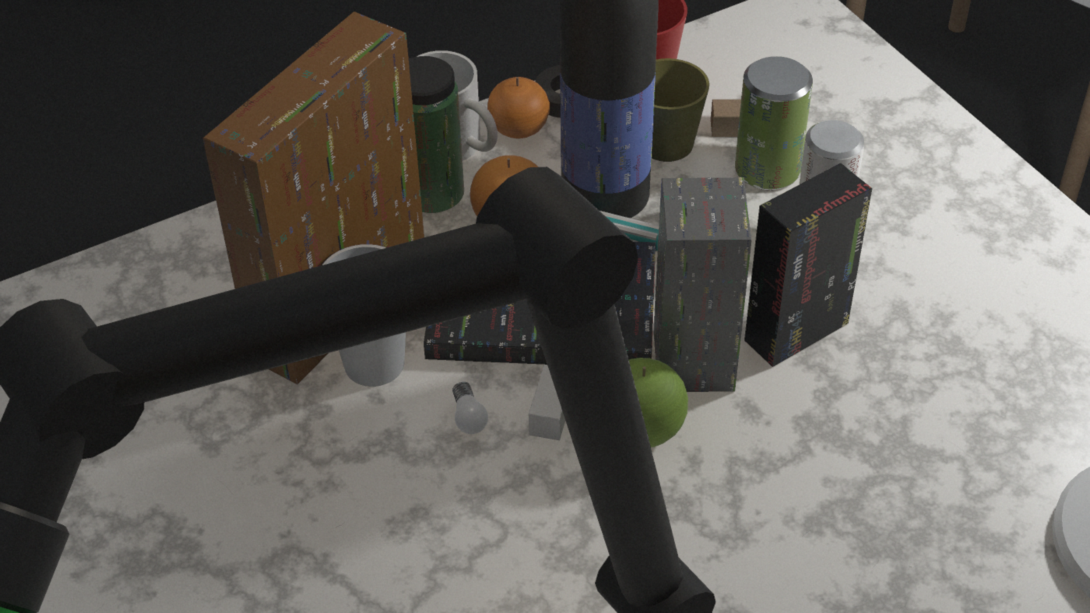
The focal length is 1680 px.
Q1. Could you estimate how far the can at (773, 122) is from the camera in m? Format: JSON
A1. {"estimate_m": 1.60}

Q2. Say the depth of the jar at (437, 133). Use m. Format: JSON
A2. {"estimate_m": 1.57}

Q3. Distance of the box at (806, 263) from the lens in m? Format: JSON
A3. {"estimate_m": 1.43}

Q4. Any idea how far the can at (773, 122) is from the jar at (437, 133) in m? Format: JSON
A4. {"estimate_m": 0.32}

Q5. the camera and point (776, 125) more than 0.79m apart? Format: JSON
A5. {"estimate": true}

